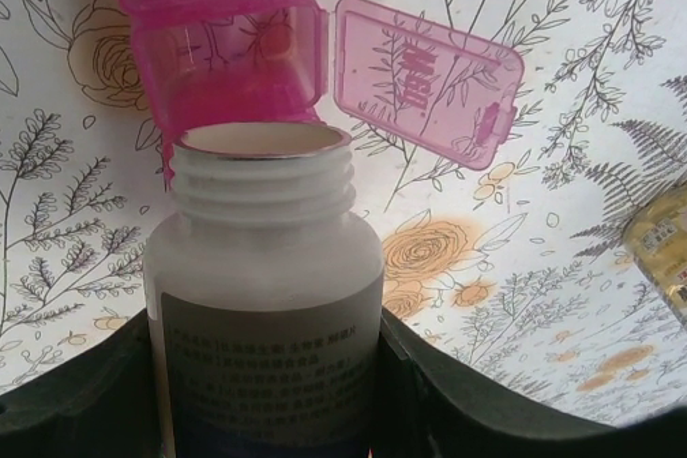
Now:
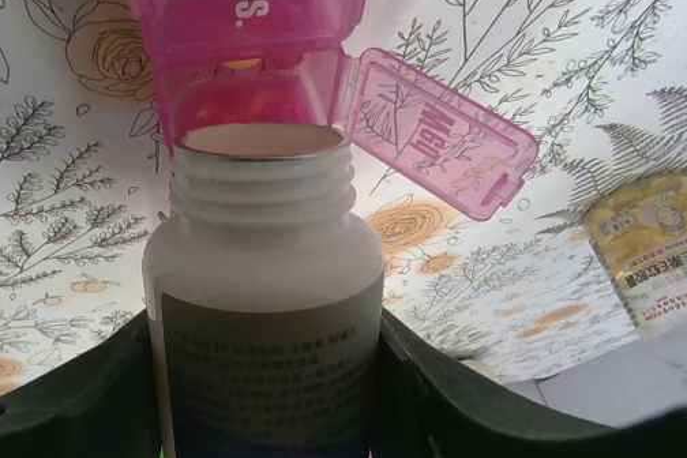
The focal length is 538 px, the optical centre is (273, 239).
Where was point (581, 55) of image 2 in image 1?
[578, 43]
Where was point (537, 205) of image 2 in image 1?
[568, 220]
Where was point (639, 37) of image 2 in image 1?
[637, 20]
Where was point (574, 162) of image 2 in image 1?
[598, 168]
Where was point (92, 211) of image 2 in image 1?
[106, 235]
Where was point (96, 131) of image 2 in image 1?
[103, 145]
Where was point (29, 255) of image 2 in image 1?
[50, 286]
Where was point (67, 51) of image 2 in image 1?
[69, 60]
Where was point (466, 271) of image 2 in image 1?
[506, 304]
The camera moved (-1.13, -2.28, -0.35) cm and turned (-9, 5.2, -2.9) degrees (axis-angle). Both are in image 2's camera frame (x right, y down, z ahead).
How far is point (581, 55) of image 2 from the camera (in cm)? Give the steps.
Same point in image 1: (578, 43)
Lens distortion: small
With the camera's turn undone = (578, 43) rotated by (9, -5.2, 2.9) degrees = (546, -32)
Shift in y = -32 - 55 = -87 px
Pixels from centre = -32 - 239 = -271 px
Depth = (focal length · move down - pixels from centre · move ahead) / shift = (538 · (-2.28) - (-271) · (-0.35)) / (-87) = (-1226.64 - 94.85) / (-87) = -1321.49 / (-87) = 15.2 cm
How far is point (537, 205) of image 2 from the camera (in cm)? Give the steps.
Same point in image 1: (568, 220)
Lens distortion: small
With the camera's turn undone = (568, 220) rotated by (9, -5.2, 2.9) degrees = (514, 150)
Shift in y = 150 - 205 = -55 px
Pixels from centre = 150 - 239 = -89 px
Depth = (focal length · move down - pixels from centre · move ahead) / shift = (538 · (-2.28) - (-89) · (-0.35)) / (-55) = (-1226.64 - 31.15) / (-55) = -1257.79 / (-55) = 22.9 cm
